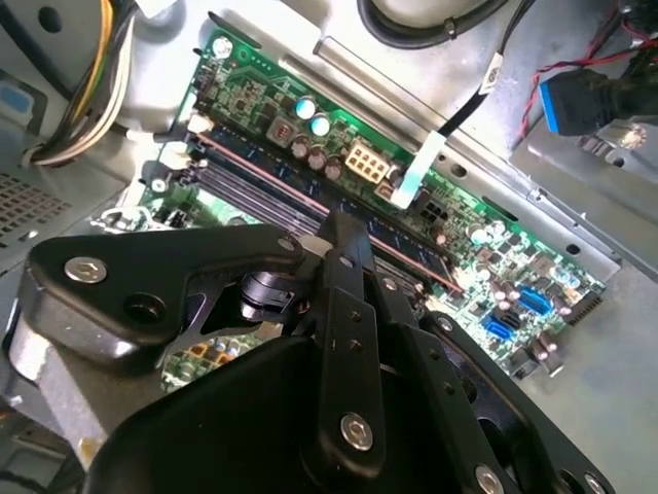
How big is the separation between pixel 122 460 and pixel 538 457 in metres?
0.076

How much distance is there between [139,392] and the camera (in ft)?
0.212

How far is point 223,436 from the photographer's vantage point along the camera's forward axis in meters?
0.059

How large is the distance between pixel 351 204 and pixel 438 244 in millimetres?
57

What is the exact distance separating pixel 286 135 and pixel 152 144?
0.069m

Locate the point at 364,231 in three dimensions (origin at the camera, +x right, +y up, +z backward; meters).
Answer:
(0.014, 0.006, -0.156)

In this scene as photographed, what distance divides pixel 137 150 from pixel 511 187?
19.3 cm

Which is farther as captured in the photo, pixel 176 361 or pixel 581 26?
pixel 176 361

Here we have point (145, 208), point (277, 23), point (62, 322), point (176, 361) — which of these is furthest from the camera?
point (176, 361)

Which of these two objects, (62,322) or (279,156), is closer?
(62,322)

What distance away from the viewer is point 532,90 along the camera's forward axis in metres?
0.195

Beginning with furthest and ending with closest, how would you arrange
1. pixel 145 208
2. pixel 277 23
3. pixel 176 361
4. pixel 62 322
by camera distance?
pixel 176 361 > pixel 145 208 > pixel 277 23 > pixel 62 322

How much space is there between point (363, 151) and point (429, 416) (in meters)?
0.129

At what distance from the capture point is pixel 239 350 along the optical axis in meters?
0.246

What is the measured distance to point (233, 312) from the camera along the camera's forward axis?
0.107m

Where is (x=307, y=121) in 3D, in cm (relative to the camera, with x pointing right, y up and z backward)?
(-0.9, 5.6, -18.2)

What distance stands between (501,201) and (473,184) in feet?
0.061

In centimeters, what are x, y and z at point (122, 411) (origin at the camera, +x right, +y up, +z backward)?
(-3.1, -2.5, -6.1)

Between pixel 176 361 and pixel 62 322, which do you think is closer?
pixel 62 322

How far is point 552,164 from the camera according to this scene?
0.172 meters

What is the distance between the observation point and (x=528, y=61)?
0.619 ft

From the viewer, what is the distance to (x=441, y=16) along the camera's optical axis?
0.179 meters

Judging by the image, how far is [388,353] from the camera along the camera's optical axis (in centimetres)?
9.7
